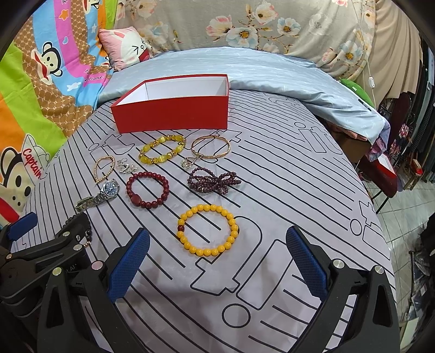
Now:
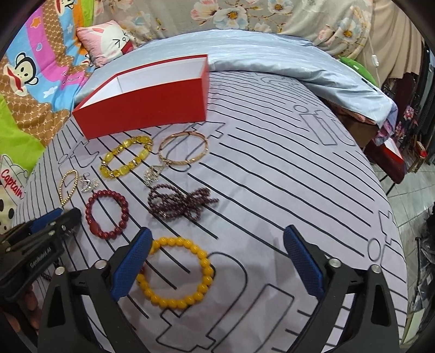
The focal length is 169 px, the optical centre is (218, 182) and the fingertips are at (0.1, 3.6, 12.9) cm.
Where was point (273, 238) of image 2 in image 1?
[279, 209]
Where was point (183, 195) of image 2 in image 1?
[216, 176]
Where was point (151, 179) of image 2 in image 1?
[187, 166]
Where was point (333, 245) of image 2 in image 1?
[321, 218]
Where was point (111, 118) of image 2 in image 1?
[144, 118]
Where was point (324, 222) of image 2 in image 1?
[315, 203]
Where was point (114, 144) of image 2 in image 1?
[149, 139]
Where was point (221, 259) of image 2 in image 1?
[243, 221]
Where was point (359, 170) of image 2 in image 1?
[344, 172]
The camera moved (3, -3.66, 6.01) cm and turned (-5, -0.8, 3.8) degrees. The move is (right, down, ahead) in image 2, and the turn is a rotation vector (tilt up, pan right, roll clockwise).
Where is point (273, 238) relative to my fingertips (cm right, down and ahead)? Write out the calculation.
In image 1: (279, 209)
Lens distortion: small
Without the rotation = (279, 209) rotated by (5, 0.8, -3.8) degrees = (282, 190)
Disparity in y = 190 - 238 = -48 px
Pixels from centre = 190 - 182 = 8 px
Depth = (focal length × move down - pixels from centre × move ahead) / disparity = (169 × (-3.66) - 8 × 6.01) / (-48) = (-618.54 - 48.08) / (-48) = -666.62 / (-48) = 13.9 cm
Right of the camera ≈ 4.9 cm
Down from the camera ≈ 5.0 cm
Offset = (right, down, depth) - fingertips = (4.9, 5.0, 13.9) - (0.1, 3.6, 12.9) = (4.8, 1.4, 1.0) cm
Would closing now pinch that exact spot? maybe
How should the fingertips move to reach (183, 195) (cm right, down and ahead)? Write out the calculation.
In image 1: (216, 176)
Lens distortion: small
Without the rotation = (216, 176) rotated by (5, 0.8, -3.8) degrees = (217, 161)
Disparity in x = 217 - 183 = 34 px
Pixels from centre = 217 - 218 = -1 px
Depth = (focal length × move right - pixels from centre × move ahead) / disparity = (169 × 3 - (-1) × 6.01) / 34 = (507 - (-6.01)) / 34 = 513.01 / 34 = 15.1 cm
Right of the camera = (x - centre x) × depth / focal length = (183 - 218) × 15.1 / 169 = -3.1 cm
Down from the camera = (y - centre y) × depth / focal length = (195 - 182) × 15.1 / 169 = 1.2 cm
Offset = (right, down, depth) - fingertips = (-3.1, 1.2, 15.1) - (0.1, 3.6, 12.9) = (-3.2, -2.4, 2.2) cm
Would closing now pinch that exact spot? no
